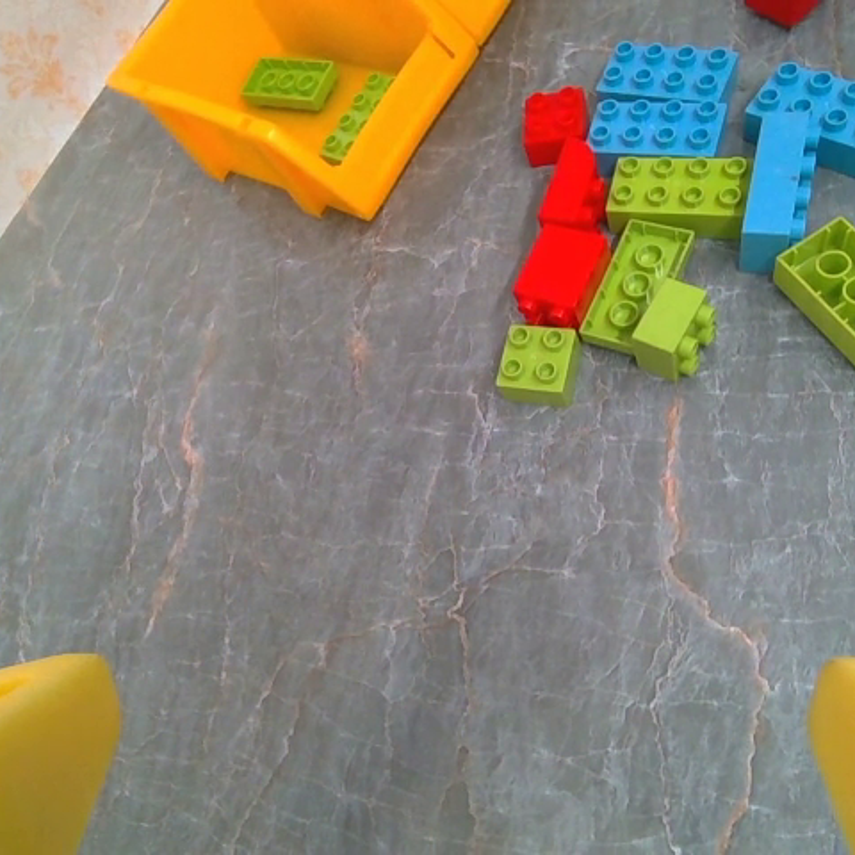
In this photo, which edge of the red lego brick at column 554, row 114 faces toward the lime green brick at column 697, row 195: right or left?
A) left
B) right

B) right

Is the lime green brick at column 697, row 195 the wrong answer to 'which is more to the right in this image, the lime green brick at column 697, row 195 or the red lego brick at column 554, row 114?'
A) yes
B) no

B) no

